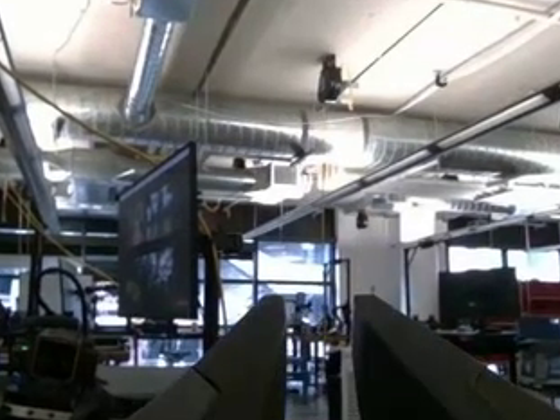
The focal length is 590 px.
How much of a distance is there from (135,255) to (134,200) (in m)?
0.146

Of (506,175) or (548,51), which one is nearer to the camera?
(548,51)

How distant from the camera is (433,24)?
340.3 cm

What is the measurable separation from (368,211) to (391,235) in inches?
11.22

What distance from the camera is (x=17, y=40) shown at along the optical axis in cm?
340.7

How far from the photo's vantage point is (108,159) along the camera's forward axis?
4595 mm

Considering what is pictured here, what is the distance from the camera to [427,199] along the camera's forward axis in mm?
5113

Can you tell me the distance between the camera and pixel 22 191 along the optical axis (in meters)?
4.780

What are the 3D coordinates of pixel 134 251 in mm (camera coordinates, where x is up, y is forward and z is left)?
(-105, 1472, 370)

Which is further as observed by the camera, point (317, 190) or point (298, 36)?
point (317, 190)

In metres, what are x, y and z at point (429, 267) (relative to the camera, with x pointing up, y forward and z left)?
(-0.494, 4.994, -1.272)

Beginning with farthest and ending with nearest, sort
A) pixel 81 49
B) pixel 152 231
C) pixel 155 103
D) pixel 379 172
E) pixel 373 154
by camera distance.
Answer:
pixel 379 172 → pixel 373 154 → pixel 155 103 → pixel 81 49 → pixel 152 231

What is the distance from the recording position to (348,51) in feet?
12.100

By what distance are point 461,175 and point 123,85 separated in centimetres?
294.5

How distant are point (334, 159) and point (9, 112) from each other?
2.307 metres

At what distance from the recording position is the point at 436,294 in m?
4.812

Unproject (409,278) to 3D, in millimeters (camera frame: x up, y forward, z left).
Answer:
(-581, 4950, -1094)

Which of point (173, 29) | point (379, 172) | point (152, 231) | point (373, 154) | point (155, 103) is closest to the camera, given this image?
point (152, 231)

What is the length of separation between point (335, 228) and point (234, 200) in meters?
0.907

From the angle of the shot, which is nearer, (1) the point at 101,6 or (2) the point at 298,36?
(1) the point at 101,6

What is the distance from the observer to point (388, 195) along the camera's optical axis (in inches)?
201.86

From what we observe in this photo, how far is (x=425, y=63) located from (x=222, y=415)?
4.025 meters

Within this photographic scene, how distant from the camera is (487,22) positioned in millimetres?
3385
